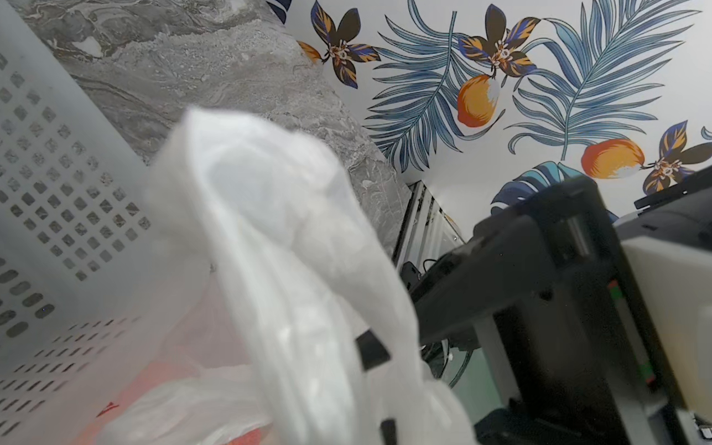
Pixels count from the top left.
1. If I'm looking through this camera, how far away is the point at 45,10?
Roughly 356 mm.
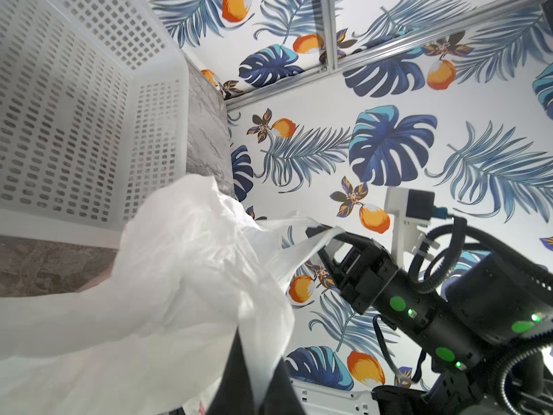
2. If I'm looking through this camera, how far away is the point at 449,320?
Roughly 261 mm.
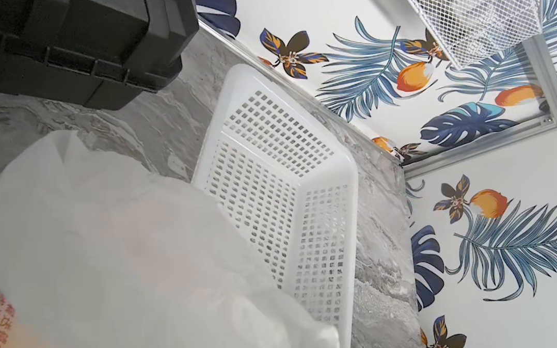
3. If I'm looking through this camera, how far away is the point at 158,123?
Roughly 475 mm.
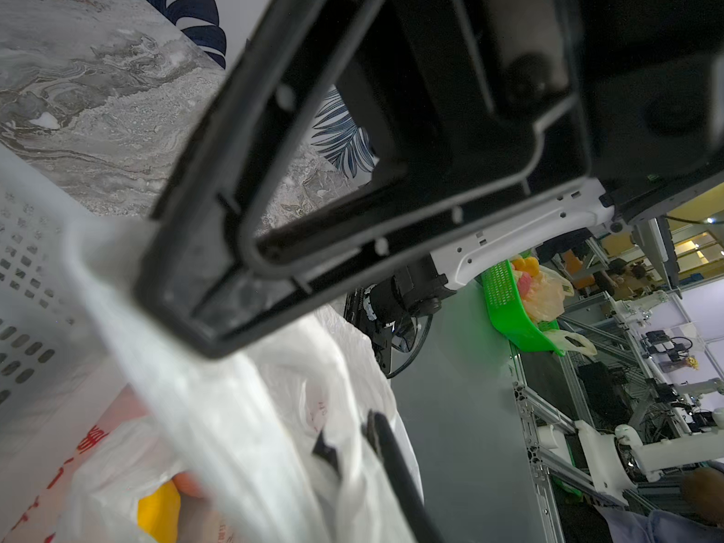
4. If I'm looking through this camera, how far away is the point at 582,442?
Roughly 855 mm.
